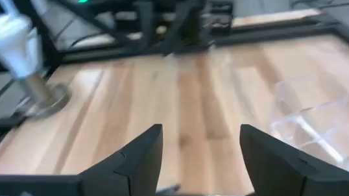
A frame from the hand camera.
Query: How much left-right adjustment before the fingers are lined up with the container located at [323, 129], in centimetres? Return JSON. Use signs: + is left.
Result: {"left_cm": -20.2}
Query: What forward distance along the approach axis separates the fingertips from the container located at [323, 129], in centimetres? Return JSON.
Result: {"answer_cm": 17.9}
